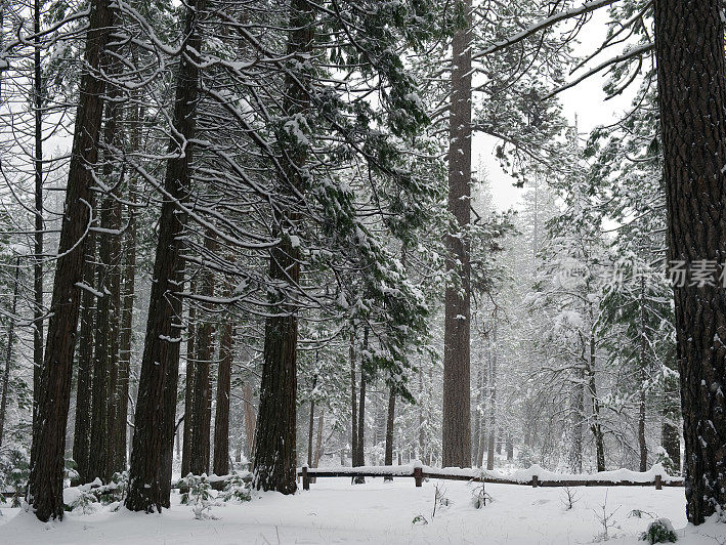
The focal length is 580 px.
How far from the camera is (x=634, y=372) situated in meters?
17.6

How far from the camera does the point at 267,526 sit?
24.0 ft

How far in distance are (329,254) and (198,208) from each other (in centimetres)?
194

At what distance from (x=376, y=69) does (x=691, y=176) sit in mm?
4500

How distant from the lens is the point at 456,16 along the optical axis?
926cm

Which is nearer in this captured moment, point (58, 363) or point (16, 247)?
point (58, 363)

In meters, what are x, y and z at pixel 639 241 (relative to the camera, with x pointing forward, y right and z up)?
(16.05, 7.73, 0.87)

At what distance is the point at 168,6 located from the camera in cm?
1123

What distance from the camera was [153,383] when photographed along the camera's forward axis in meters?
8.25

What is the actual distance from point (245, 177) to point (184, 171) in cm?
101

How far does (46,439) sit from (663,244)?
15997 millimetres

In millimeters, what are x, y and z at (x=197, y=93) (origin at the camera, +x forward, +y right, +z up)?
(8655, -2453, 2645)

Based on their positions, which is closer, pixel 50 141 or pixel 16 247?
pixel 50 141

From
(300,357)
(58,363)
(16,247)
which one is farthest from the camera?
(16,247)

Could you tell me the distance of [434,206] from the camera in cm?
1508

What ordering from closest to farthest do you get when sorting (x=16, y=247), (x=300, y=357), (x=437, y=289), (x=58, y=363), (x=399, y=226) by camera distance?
1. (x=58, y=363)
2. (x=399, y=226)
3. (x=437, y=289)
4. (x=300, y=357)
5. (x=16, y=247)

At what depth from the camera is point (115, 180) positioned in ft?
37.0

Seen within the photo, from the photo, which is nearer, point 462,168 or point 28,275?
point 462,168

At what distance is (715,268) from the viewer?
5.35 metres

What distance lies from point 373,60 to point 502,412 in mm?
44122

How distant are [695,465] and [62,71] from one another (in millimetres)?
11108

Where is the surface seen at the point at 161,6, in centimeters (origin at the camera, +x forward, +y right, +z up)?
(1049, -361, 476)

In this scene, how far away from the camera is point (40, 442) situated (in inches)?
304
